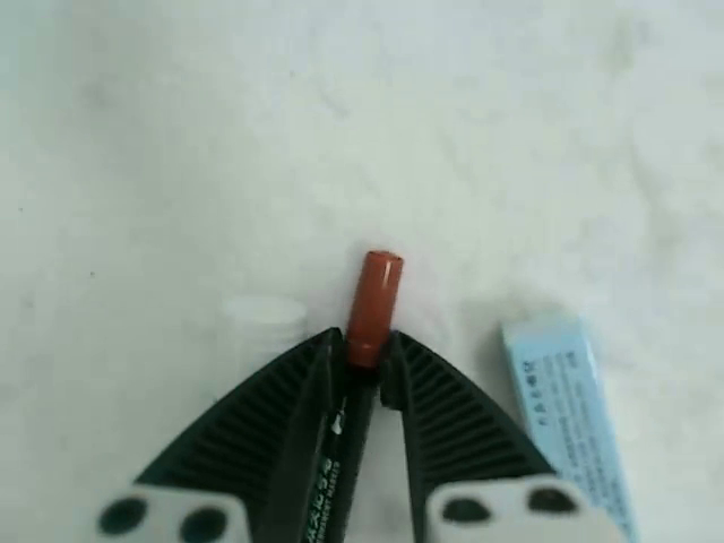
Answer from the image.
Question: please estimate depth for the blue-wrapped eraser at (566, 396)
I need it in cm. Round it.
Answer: approx. 13 centimeters

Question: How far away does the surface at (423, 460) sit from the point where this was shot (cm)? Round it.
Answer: approx. 9 centimeters

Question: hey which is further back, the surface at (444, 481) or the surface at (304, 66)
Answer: the surface at (304, 66)

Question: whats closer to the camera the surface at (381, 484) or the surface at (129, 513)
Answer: the surface at (129, 513)

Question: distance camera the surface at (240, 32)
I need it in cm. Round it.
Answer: approx. 13 centimeters

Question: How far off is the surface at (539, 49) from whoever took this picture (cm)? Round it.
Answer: approx. 12 centimeters

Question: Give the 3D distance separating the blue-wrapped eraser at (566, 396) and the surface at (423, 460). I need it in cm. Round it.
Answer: approx. 5 centimeters

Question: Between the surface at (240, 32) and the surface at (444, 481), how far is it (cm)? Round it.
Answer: approx. 11 centimeters

